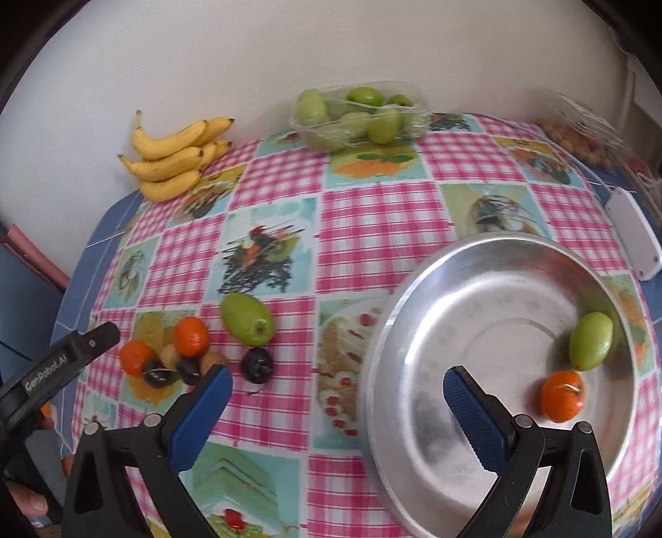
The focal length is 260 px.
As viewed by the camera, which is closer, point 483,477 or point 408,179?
point 483,477

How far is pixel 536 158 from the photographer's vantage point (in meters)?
0.24

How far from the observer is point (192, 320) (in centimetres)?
19.6

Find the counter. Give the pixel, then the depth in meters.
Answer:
(372,214), 0.238 meters

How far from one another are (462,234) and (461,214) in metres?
0.03

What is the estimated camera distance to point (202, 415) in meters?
0.08

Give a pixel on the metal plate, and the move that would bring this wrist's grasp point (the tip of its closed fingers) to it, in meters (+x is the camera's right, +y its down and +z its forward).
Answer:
(384, 331), offset (0.029, -0.012, 0.023)

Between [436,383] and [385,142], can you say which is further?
[385,142]

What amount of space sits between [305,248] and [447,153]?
0.22 meters

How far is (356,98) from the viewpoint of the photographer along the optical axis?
0.873 feet

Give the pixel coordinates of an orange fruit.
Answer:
(562,395)

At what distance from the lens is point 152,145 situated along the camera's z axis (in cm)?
30.1

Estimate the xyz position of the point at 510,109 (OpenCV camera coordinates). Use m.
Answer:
(0.307, -0.321, 0.278)

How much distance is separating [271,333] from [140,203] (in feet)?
1.64

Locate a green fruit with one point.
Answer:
(590,347)

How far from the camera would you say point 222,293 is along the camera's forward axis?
0.773 ft

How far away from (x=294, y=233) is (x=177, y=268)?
159 mm

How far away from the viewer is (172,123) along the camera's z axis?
0.34 metres

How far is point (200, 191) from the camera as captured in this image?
0.34 metres

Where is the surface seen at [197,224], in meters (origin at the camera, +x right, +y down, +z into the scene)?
(-0.187, -0.091, 0.298)

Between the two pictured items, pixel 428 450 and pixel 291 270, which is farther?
pixel 291 270
